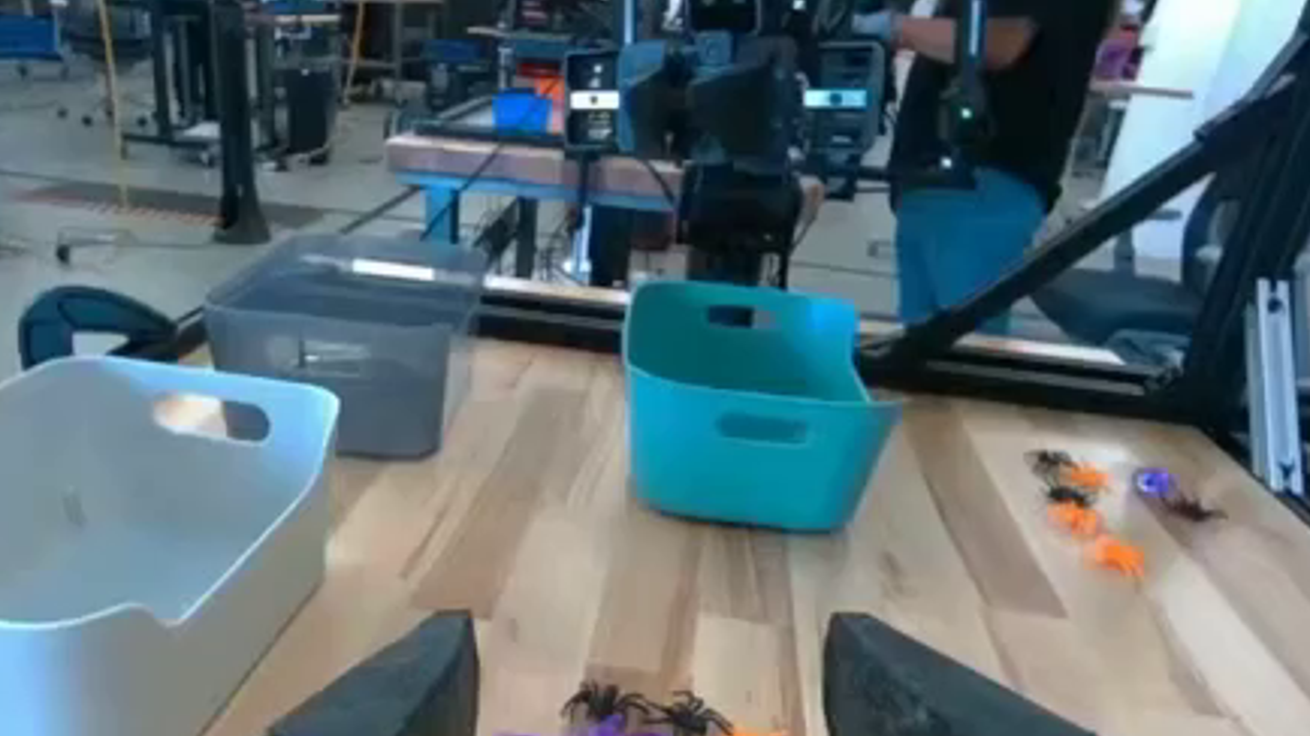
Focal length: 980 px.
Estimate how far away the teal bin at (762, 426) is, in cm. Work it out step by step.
Real size ≈ 12.9 cm
Opposite edges: (632, 391), (896, 424)
Size in the image = √((896 − 632)² + (424 − 391)²) = 266 px
Depth = focal length × real size ÷ size in the image = 980 × 12.9 ÷ 266 = 47.5 cm
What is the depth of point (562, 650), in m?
0.407
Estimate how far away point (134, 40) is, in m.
4.972
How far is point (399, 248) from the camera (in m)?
0.675
